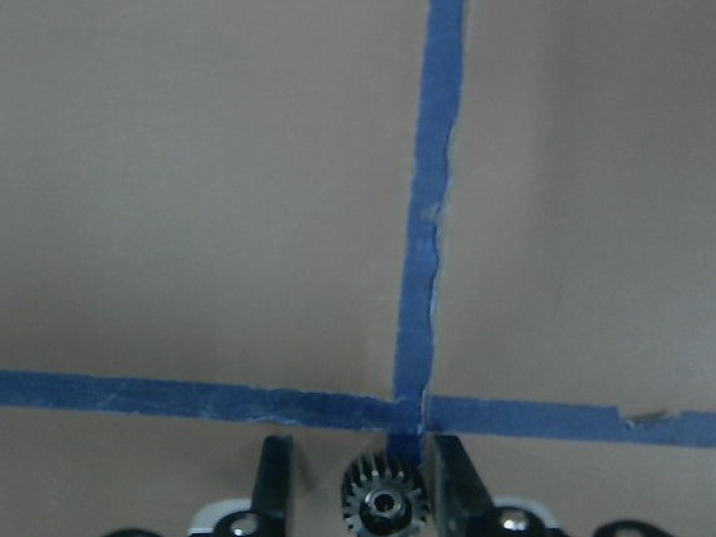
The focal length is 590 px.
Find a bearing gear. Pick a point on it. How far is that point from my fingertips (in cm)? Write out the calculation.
Where the fingertips would meet: at (360, 470), depth ≈ 16.0 cm
Bearing gear: at (383, 490), depth ≈ 15.2 cm
Forward = object depth − fingertip depth = 15.2 − 16.0 = -0.8 cm
Right of the fingertips ≈ 0.5 cm
Down from the fingertips ≈ 0.2 cm
Distance = √(forward² + right² + down²) = √((-0.8)² + 0.5² + 0.2²) = 1.0 cm
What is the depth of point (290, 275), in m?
0.150
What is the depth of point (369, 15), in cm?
14.1
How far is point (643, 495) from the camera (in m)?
0.158
